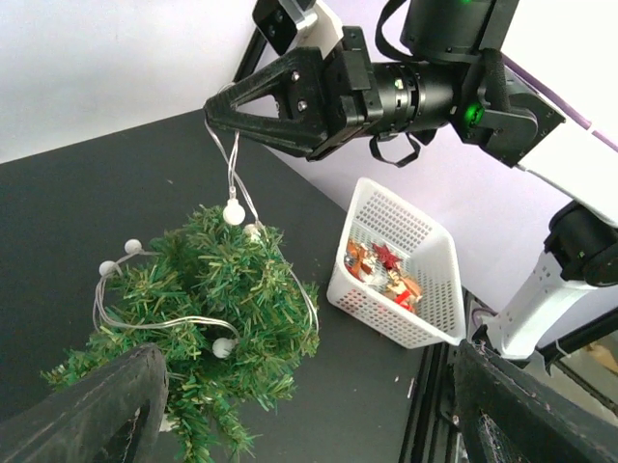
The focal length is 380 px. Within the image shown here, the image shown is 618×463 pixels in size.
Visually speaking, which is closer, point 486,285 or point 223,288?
point 223,288

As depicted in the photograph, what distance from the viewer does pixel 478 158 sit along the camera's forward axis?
81.3 cm

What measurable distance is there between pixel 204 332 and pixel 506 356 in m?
0.49

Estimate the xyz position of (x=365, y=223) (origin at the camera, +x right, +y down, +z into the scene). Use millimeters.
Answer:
(129, -26, 894)

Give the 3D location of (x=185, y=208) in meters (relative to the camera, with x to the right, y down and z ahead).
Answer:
(-0.215, -0.044, 0.656)

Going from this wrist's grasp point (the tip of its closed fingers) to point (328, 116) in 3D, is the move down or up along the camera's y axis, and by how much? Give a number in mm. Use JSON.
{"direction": "up", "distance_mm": 112}

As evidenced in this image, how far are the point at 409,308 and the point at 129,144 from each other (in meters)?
0.61

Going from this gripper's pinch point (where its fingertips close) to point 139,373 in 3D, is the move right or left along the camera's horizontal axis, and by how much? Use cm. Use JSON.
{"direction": "left", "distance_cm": 3.8}

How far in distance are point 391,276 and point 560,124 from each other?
53.3cm

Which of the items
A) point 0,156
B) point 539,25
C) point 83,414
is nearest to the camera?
point 83,414

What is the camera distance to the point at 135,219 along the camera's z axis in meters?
0.59

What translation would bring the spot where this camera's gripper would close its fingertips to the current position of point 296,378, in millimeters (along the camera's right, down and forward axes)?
(-20, 175, 450)

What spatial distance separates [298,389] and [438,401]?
27.4 cm

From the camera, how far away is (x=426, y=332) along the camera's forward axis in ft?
2.04

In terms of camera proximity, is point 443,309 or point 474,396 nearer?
point 474,396

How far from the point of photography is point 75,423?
6.1 cm

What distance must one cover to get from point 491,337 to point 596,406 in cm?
53.9

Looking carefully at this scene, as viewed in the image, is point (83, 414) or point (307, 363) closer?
point (83, 414)

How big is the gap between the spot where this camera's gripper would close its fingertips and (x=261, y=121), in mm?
194

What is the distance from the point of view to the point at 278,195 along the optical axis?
0.82 metres

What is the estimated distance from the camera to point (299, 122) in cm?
25.5

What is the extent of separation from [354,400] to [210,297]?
1.280 feet

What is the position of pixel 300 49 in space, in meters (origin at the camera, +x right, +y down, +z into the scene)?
(-0.007, -0.126, 0.257)

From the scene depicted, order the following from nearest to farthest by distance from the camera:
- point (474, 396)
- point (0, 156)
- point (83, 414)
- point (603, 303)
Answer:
point (83, 414), point (474, 396), point (0, 156), point (603, 303)

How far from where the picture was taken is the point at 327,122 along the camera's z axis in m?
0.26

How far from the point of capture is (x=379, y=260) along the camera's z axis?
830mm

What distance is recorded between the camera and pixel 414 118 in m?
0.30
